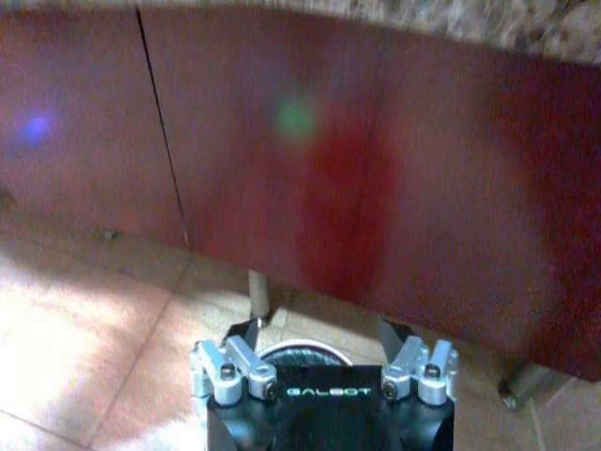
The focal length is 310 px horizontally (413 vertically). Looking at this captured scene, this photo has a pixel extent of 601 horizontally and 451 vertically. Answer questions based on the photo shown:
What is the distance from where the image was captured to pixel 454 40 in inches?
12.78

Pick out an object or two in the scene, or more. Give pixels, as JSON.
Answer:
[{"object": "dark wooden panel", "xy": [376, 189]}]
